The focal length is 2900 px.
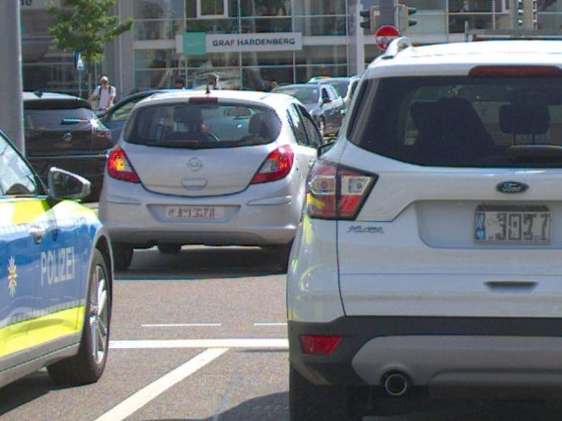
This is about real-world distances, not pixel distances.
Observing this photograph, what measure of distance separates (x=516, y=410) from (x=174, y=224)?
1246cm

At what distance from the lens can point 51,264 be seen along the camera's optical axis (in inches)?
501

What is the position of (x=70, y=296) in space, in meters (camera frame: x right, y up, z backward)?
(-0.95, -0.38, -13.24)

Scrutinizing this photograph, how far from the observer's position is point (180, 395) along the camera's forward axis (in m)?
14.3

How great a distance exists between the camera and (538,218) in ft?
34.4

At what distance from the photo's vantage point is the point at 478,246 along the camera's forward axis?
34.9ft

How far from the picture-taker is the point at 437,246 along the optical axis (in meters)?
10.6

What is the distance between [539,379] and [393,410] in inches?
40.2

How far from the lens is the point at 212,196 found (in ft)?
75.9

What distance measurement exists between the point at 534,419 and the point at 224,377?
14.3 ft

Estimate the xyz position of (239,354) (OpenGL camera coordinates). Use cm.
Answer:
(-24, -81, -1650)

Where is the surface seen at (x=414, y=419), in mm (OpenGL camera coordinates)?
(514, -800, -11202)

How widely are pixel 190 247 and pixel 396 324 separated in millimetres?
13286

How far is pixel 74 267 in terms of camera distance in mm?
13406

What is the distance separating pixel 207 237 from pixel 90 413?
9.77 metres

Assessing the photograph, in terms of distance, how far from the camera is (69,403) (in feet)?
45.5

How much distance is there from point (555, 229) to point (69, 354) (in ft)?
11.3

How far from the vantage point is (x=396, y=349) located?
34.6 feet
